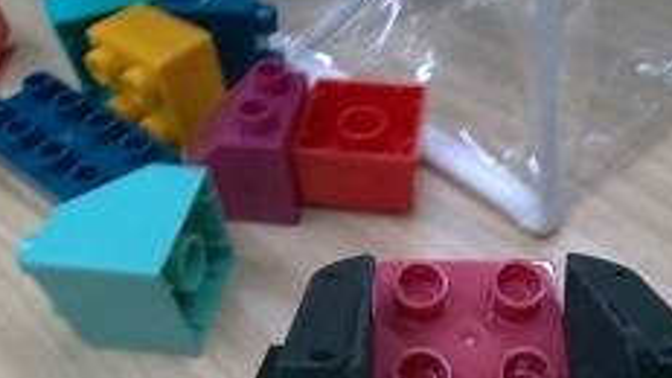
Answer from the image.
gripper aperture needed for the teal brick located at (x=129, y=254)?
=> ~4.7 cm
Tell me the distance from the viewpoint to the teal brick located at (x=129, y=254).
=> ~12.8 cm
